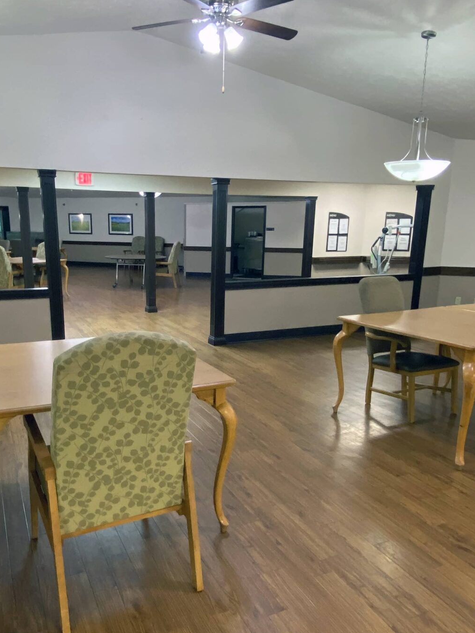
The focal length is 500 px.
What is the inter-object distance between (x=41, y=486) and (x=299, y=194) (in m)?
6.30

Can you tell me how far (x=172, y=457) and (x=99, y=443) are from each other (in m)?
0.29

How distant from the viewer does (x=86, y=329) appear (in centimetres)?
600

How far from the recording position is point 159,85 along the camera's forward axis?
4700 mm

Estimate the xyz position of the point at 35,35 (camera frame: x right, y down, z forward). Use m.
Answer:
(-1.68, -2.30, 4.14)

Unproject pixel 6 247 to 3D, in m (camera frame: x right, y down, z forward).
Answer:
(-4.38, -1.27, 9.19)

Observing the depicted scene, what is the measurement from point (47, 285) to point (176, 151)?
1790 mm

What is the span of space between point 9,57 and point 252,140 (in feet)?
7.64

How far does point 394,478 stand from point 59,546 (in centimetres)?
191

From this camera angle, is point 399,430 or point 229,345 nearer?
point 399,430

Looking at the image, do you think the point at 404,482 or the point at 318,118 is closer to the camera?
the point at 404,482

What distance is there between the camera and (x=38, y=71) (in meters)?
4.19

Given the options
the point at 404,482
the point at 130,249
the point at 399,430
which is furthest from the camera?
the point at 130,249

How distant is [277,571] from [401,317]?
2.14 metres

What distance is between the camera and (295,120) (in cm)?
544

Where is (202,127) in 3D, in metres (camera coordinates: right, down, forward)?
(-0.36, -1.80, 4.95)

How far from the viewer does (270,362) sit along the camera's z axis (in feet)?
16.5

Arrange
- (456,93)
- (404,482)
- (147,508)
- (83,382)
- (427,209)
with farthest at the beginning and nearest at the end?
(427,209)
(456,93)
(404,482)
(147,508)
(83,382)

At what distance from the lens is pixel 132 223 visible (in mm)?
12756

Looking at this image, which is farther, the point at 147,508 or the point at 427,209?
the point at 427,209

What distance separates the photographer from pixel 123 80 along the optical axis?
14.9ft

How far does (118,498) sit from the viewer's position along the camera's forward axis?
170cm

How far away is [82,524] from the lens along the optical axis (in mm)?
1667
